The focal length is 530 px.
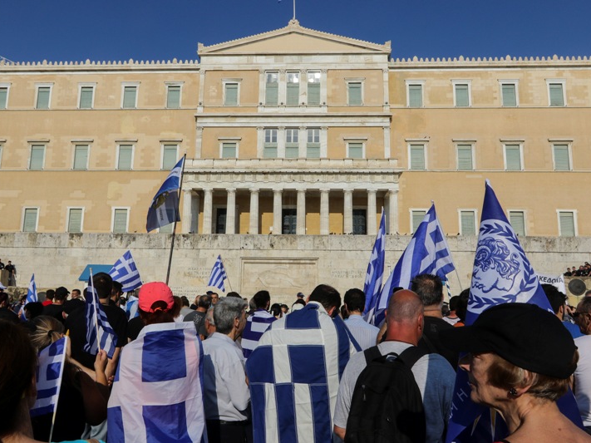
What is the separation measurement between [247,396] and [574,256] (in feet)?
68.5

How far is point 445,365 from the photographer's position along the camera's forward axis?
2.81 m

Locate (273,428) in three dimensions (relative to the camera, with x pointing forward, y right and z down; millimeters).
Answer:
(3529, -143, 1372)

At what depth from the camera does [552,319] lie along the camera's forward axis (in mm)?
1751

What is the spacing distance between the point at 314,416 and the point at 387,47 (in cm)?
3239

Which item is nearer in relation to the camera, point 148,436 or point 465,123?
point 148,436

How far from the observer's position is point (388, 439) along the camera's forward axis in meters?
2.48

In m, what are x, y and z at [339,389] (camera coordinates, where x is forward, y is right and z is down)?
(2.95, 0.24, 0.93)

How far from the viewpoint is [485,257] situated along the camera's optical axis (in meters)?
3.40

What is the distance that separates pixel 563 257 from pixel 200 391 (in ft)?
69.7

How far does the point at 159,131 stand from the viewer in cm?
3325

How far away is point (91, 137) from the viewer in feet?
110

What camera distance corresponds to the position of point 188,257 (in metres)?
21.2

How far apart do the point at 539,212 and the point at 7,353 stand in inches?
1320

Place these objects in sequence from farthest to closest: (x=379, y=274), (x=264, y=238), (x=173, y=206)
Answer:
(x=264, y=238) > (x=173, y=206) > (x=379, y=274)

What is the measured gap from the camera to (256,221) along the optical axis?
1183 inches

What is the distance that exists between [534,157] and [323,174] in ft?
42.6

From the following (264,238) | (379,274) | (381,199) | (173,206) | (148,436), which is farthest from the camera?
(381,199)

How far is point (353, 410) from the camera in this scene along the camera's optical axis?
2.59 metres

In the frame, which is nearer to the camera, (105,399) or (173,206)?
(105,399)

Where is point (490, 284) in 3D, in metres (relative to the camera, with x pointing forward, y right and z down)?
(3.25, 1.19, 0.38)

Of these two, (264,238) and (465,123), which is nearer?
(264,238)

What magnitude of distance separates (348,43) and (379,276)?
2884 cm
